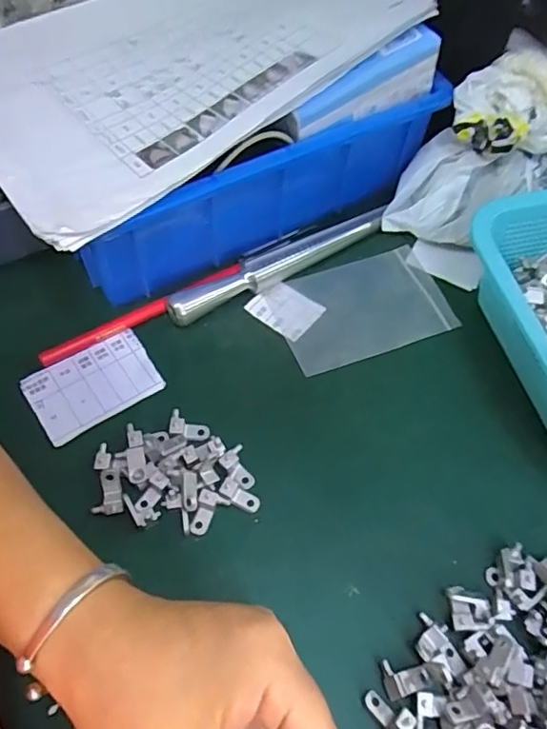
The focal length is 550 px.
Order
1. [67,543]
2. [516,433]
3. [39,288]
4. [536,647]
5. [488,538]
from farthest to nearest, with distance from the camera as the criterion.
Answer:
[39,288]
[516,433]
[488,538]
[536,647]
[67,543]

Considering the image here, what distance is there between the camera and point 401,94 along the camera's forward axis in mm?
382

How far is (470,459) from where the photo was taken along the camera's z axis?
0.34 metres

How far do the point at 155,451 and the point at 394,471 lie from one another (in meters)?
0.14

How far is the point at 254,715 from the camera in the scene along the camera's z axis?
189 millimetres

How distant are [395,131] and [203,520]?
295mm

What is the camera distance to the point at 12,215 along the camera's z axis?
1.221 feet

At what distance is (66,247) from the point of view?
1.000 ft

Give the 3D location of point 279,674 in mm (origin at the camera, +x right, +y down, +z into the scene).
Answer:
(2, 106, 190)

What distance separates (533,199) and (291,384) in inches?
7.65

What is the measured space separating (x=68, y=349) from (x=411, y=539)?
24.4 cm

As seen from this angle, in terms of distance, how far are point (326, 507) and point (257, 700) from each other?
0.14 m

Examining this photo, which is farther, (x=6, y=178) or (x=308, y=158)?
(x=308, y=158)

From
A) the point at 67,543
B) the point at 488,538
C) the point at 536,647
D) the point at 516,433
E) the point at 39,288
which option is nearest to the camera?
the point at 67,543

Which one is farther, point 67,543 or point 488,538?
point 488,538

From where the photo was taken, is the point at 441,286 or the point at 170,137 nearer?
the point at 170,137

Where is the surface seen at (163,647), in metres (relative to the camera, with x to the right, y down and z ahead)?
(-0.038, 0.097, 0.189)

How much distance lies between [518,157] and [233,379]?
10.02 inches

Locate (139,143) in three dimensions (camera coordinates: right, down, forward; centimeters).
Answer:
(-8.3, -13.8, 34.4)

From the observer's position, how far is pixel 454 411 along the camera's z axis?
1.178 feet

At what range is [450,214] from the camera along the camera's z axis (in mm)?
405

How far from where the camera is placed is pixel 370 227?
426mm

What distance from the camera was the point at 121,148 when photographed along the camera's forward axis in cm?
34.2
